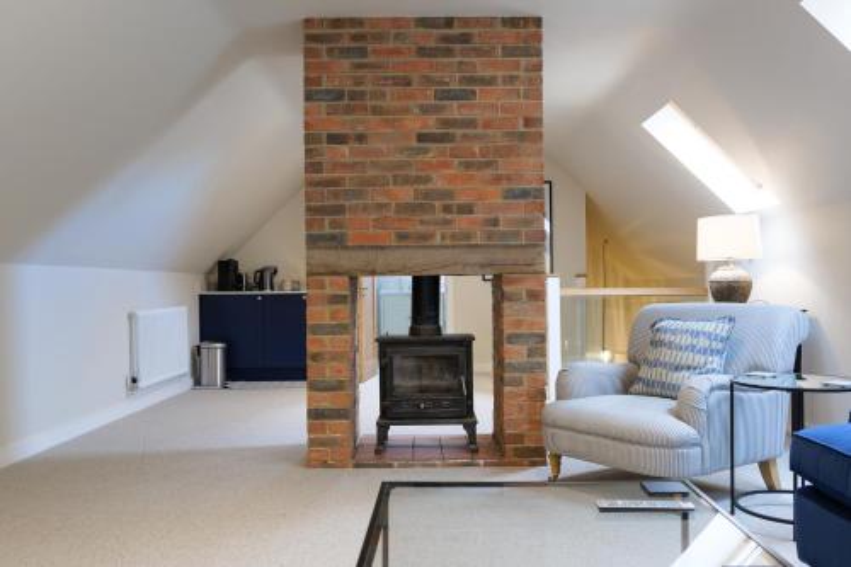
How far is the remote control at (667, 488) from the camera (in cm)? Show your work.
Edges: (641, 487), (688, 488)
Real size across the view ~ 15.1 cm
Apparent size = sqrt((688 - 641)**2 + (488 - 487)**2) = 47 px
Focal length ~ 760 px
Depth = focal length * real size / apparent size = 760 * 15.1 / 47 = 244.2 cm
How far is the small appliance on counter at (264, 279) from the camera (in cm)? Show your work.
Edges: (266, 265), (266, 291)
Real size across the view ~ 25.6 cm
Apparent size = 291 - 265 = 26 px
Depth = focal length * real size / apparent size = 760 * 25.6 / 26 = 748.3 cm
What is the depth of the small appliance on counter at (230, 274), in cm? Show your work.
Edges: (230, 258), (230, 291)
Real size across the view ~ 33.6 cm
Apparent size = 291 - 258 = 33 px
Depth = focal length * real size / apparent size = 760 * 33.6 / 33 = 773.8 cm
